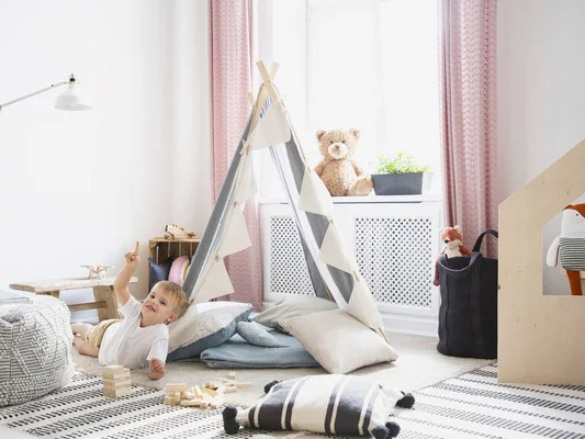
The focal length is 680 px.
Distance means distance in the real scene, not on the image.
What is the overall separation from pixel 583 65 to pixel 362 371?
1845 millimetres

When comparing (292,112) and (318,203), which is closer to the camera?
(318,203)

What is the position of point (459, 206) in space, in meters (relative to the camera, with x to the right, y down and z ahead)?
(0.85, -0.06, 3.45)

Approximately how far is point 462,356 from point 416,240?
804 millimetres

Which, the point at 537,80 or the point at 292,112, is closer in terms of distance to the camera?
the point at 537,80

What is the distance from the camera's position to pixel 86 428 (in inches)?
79.4

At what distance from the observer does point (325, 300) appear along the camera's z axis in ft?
10.8

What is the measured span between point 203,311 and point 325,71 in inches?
87.1

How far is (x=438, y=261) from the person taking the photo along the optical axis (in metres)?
3.22

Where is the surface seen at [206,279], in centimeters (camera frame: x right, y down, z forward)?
(-38, 27, 303)

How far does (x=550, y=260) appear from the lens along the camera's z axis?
10.1ft

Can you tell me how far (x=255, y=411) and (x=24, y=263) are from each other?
2234 mm

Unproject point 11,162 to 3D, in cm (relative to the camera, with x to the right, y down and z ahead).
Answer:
(-154, -31, 367)

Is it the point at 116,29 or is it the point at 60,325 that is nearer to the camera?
the point at 60,325

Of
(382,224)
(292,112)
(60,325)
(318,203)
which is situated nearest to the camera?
(60,325)

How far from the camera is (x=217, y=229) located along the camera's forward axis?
10.3 feet

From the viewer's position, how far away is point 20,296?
253 cm

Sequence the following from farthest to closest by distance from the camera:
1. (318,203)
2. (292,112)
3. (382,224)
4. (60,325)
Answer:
(292,112) > (382,224) > (318,203) > (60,325)

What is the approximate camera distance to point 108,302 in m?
3.81

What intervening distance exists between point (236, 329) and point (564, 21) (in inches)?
86.4

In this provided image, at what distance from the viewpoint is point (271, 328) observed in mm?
3379

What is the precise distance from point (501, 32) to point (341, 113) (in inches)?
50.6

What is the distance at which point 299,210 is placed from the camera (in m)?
3.24
